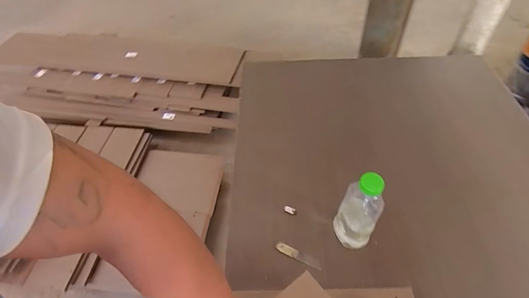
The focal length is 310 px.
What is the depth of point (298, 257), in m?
0.684
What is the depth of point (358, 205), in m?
0.586
